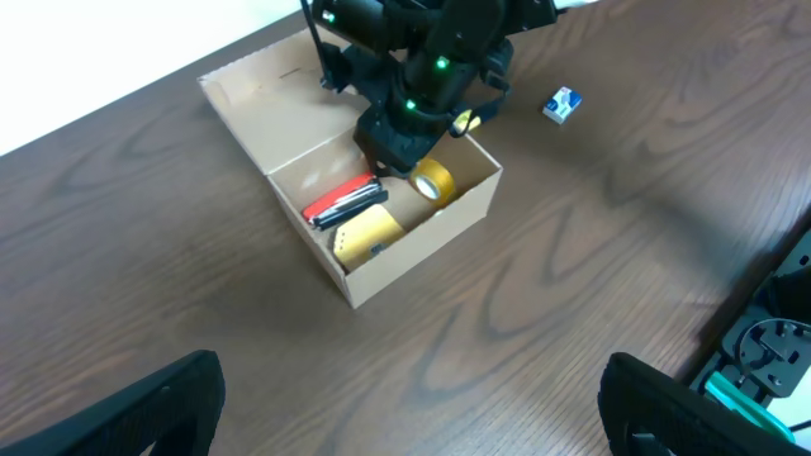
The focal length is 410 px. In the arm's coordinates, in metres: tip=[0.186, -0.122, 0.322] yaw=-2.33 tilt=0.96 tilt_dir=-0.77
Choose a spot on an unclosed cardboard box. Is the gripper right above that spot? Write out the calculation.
Unclosed cardboard box: pixel (418, 247)
Going straight down, the gripper lands at: (400, 434)
Gap right in the picture ≈ 0.016 m
Gap up in the picture ≈ 0.171 m
Picture right, in the arm's axes = (cos(yaw), sin(yaw)) = (cos(-2.33), sin(-2.33)) = (-0.688, -0.725)
Picture up, in the arm's axes = (-sin(yaw), cos(yaw)) = (0.725, -0.688)
Move = gap right * picture right + gap up * picture up = 0.016 * (-0.688, -0.725) + 0.171 * (0.725, -0.688) = (0.113, -0.129) m
Target = tip + move = (0.186, -0.122) + (0.113, -0.129) = (0.299, -0.251) m
Distance to move = sqrt(0.113^2 + (-0.129)^2) = 0.171 m
Lined up (within 0.02 m)? 0.171 >= 0.02, so no
